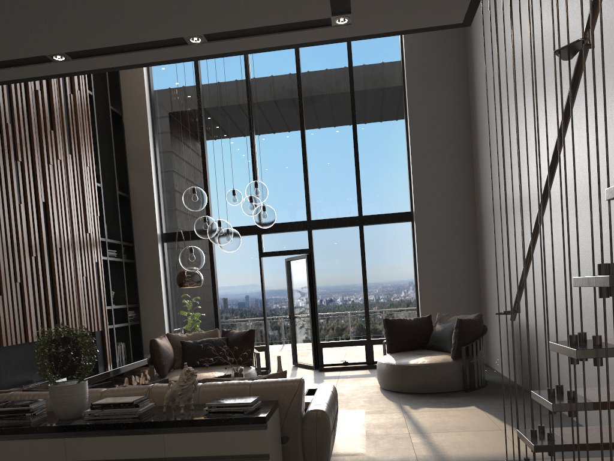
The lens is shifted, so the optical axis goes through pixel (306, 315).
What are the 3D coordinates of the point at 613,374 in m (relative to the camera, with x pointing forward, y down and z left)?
(3.95, 0.44, -2.31)

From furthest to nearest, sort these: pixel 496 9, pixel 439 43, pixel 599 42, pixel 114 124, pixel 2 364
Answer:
1. pixel 114 124
2. pixel 439 43
3. pixel 2 364
4. pixel 599 42
5. pixel 496 9

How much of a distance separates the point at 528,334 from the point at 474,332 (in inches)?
173

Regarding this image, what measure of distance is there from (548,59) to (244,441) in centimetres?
444

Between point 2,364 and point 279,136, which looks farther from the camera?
point 279,136

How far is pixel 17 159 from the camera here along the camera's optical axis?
5.76 meters

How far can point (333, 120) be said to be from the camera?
8710mm

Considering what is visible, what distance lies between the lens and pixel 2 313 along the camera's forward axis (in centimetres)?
532

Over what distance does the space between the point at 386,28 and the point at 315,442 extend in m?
2.32

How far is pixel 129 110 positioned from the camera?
8.81 meters

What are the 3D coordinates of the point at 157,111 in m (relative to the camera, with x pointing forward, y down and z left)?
(9.03, -3.51, 2.56)

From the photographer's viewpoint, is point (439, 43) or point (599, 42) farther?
point (439, 43)

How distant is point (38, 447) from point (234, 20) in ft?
8.12

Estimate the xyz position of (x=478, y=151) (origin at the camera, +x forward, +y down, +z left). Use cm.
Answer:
(784, -245, -256)

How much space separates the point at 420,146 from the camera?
8.32m

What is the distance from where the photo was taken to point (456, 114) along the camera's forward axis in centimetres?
823

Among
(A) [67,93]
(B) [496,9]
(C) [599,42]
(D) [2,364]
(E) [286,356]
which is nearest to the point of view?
(B) [496,9]

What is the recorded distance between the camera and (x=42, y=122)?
20.4ft

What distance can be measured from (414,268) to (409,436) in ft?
14.6

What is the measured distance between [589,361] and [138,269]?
7.04 metres

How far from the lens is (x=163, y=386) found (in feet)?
10.9

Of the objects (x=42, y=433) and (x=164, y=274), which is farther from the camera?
(x=164, y=274)

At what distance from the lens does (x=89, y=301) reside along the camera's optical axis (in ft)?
23.1
